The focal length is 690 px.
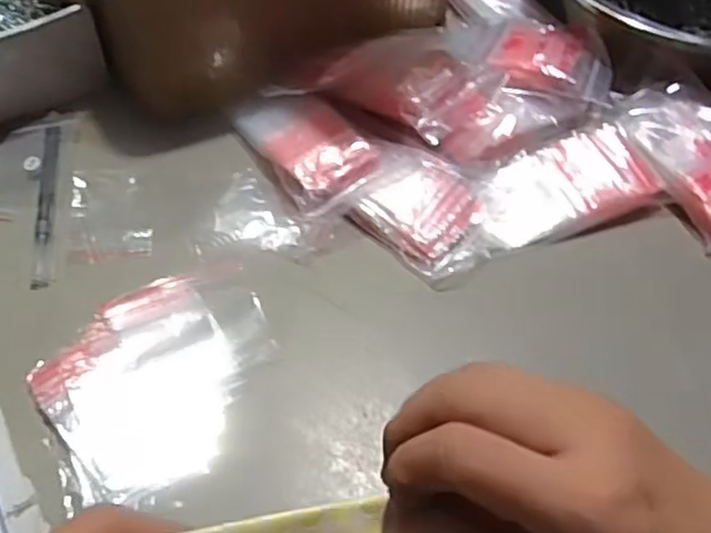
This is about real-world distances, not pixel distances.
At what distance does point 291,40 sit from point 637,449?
1.157 ft

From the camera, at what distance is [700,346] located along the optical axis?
0.378 meters

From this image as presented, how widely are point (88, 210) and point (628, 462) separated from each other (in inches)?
13.09

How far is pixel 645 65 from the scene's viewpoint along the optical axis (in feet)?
1.546

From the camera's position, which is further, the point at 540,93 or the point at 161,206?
the point at 540,93

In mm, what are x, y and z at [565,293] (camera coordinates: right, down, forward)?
(119, 15, 396)

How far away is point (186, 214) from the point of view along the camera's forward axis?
0.419 m

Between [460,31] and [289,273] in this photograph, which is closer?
[289,273]

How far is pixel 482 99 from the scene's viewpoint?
0.440 metres

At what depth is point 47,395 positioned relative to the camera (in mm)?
338

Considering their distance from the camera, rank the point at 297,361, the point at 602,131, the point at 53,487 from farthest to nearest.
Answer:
1. the point at 602,131
2. the point at 297,361
3. the point at 53,487

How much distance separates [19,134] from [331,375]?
0.277m

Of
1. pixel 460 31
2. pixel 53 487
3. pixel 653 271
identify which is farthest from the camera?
pixel 460 31

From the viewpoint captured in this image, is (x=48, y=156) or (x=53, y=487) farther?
(x=48, y=156)

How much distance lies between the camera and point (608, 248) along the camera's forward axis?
41.1 cm

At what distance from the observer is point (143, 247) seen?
406mm

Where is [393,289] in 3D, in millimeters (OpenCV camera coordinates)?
(22, 13, 393)

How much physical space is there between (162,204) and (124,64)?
114 millimetres

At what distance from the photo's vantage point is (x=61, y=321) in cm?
37.3

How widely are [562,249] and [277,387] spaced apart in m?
0.186

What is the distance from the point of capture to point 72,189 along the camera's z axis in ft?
1.403

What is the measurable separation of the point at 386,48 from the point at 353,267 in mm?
157

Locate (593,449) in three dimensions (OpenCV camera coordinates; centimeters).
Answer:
(7.6, 5.8, 22.5)
